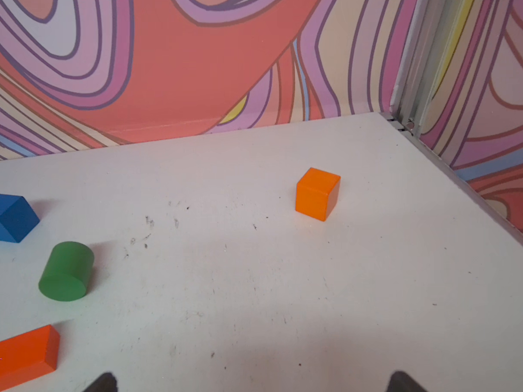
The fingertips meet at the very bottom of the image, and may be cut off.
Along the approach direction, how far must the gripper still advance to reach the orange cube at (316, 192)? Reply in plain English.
The approach-axis offset between the TCP and the orange cube at (316, 192) is 17.2 centimetres.

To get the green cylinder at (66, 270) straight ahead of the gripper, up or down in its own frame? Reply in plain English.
For pointing at the green cylinder at (66, 270), the required vertical shift in the tool frame is down.

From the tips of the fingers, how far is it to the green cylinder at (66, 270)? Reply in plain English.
The separation between the fingertips and the green cylinder at (66, 270) measures 17.5 centimetres.

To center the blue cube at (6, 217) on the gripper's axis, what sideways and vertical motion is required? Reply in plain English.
The in-plane displacement from the gripper axis to the blue cube at (6, 217) amounts to 21.9 centimetres to the left and 2.1 centimetres down.

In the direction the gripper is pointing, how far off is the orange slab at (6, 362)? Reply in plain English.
The fingertips would draw level with the orange slab at (6, 362) after a forward move of 6.0 centimetres.

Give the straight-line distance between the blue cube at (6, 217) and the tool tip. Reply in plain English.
The gap from the gripper tips to the blue cube at (6, 217) is around 27.6 centimetres.

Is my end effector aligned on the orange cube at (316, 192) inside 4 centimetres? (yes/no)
No.

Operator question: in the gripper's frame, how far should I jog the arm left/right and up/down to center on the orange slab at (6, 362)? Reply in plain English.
The in-plane displacement from the gripper axis to the orange slab at (6, 362) amounts to 15.1 centimetres to the left and 6.2 centimetres down.

